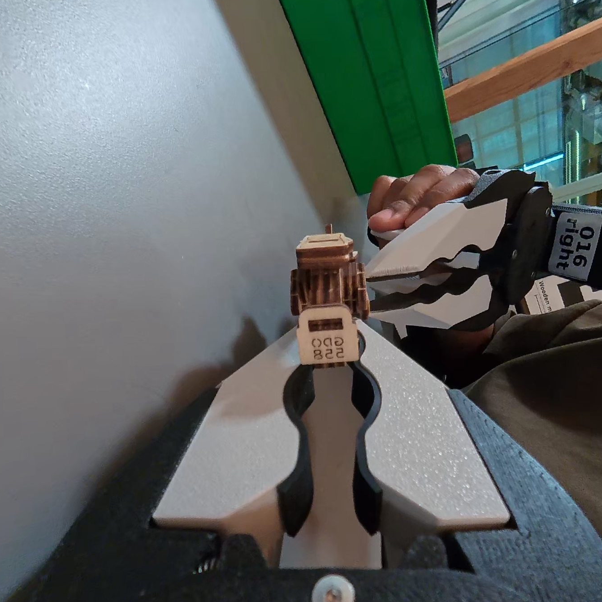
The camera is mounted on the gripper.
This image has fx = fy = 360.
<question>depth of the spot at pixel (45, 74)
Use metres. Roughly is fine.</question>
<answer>0.11 metres</answer>
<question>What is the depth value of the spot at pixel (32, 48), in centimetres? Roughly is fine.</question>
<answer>11 centimetres</answer>
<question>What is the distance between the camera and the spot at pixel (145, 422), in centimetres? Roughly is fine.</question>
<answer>10 centimetres</answer>
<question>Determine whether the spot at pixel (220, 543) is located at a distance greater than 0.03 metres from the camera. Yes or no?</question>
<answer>yes</answer>
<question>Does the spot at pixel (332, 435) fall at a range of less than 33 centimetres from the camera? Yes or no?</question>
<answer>yes</answer>
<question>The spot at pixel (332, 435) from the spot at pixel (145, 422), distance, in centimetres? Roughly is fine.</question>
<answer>12 centimetres</answer>
